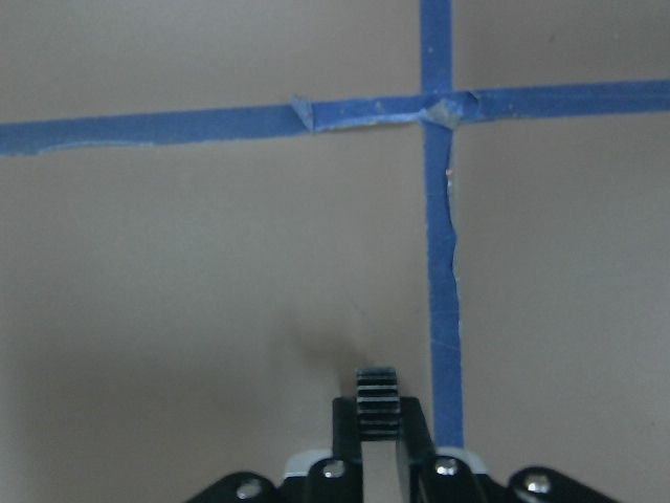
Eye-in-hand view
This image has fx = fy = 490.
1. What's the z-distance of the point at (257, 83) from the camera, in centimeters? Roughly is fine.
Roughly 16 cm.
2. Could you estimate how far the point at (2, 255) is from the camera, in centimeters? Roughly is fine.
Around 16 cm.
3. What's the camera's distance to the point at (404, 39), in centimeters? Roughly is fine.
I'd estimate 16 cm.
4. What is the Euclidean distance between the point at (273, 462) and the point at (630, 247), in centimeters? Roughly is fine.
Around 14 cm.
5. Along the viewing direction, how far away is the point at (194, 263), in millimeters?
It's roughly 162 mm from the lens.
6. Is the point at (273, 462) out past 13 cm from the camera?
yep
